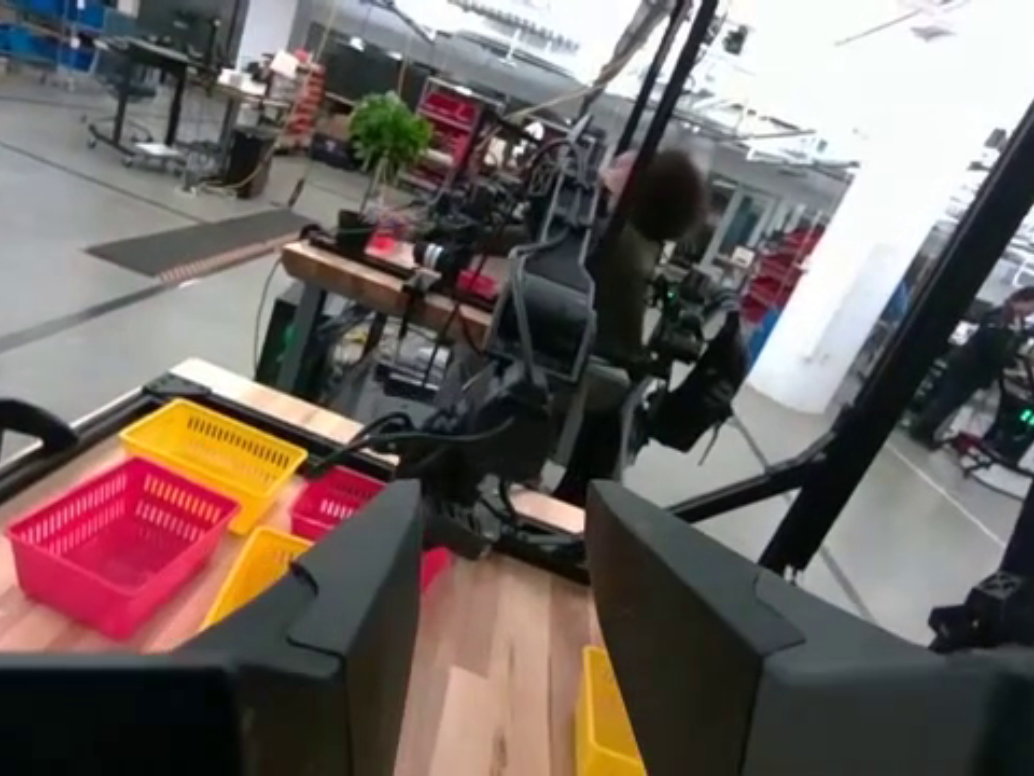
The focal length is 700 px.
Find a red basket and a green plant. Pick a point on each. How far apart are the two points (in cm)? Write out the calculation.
Red basket: pixel (113, 546), depth ≈ 59.0 cm
Green plant: pixel (390, 132), depth ≈ 184.3 cm
Difference across the image ≈ 83.0 cm
Depth difference = 184.3 - 59.0 = 125.3 cm
Total distance = √(difference across the image² + depth difference²) = √(83.0² + 125.3²) = 150.3 cm
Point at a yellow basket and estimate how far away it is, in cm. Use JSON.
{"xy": [227, 455], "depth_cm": 73.7}
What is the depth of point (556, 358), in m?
0.567
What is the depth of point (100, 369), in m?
2.685
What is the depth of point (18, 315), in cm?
286.6
